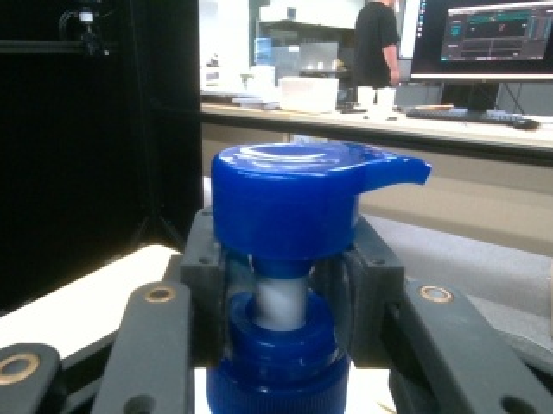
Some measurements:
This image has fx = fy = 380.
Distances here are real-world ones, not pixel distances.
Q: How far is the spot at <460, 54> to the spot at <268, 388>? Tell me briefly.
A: About 1.9 metres, straight-line.
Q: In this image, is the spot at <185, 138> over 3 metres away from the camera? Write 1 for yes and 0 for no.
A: 0
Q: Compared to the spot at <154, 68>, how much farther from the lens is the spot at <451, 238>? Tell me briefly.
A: About 0.8 metres.
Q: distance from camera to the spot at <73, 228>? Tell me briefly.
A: Roughly 1.5 metres.
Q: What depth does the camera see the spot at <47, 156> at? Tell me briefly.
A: 1.3 metres or so.
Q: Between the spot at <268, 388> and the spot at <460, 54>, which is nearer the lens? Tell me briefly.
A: Closer: the spot at <268, 388>
